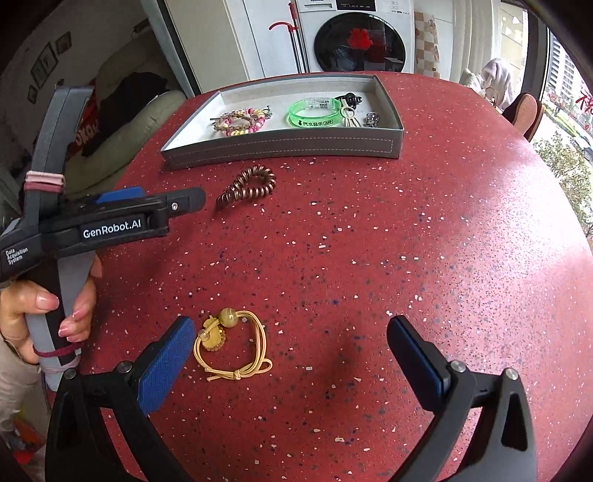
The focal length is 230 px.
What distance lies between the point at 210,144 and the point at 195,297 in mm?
169

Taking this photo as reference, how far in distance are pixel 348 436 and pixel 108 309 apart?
0.246 meters

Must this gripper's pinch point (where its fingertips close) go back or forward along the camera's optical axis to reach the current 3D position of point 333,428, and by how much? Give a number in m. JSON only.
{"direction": "back", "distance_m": 0.023}

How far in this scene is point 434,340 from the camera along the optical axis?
12.0cm

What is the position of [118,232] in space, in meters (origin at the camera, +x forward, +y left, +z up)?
(0.099, 0.094, 0.011)

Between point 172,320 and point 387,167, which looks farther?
point 387,167

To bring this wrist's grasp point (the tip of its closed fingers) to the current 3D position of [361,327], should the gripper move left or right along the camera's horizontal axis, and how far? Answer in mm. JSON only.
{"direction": "right", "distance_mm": 44}

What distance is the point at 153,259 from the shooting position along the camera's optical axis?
19.8 cm

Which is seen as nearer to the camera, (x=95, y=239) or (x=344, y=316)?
(x=95, y=239)

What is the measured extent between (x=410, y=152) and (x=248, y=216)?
187 millimetres

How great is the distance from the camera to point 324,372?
12.6 centimetres

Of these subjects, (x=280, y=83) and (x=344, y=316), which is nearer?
(x=344, y=316)

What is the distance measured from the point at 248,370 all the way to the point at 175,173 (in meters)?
0.266

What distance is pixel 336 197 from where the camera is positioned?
193mm

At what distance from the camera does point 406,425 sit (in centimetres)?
9.6

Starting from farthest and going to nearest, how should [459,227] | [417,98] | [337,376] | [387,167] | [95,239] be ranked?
[417,98] > [387,167] > [459,227] > [337,376] > [95,239]

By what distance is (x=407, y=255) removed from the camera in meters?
0.154

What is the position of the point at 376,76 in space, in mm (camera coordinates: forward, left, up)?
(269, -140, 288)

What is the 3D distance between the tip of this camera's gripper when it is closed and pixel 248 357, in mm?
44

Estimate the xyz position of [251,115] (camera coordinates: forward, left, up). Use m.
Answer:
(0.289, 0.058, 0.203)

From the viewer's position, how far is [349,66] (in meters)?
0.899

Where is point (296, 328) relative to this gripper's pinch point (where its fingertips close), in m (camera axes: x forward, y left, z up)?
(0.014, -0.003, -0.012)

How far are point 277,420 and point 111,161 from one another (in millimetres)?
1239

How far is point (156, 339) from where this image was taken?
0.155 m

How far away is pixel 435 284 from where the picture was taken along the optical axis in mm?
139

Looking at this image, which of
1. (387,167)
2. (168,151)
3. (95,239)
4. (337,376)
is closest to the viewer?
(95,239)

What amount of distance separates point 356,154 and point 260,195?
108 mm
